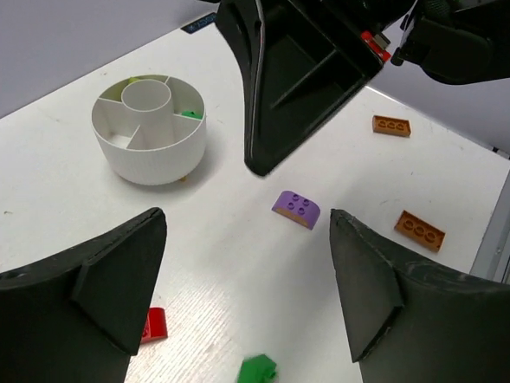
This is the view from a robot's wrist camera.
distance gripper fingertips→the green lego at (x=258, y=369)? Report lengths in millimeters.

282 mm away.

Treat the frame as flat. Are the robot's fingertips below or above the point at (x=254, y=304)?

In the frame, the robot's fingertips are above the point at (x=254, y=304).

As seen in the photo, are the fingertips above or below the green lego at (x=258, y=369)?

In the photo, the fingertips are above the green lego at (x=258, y=369).

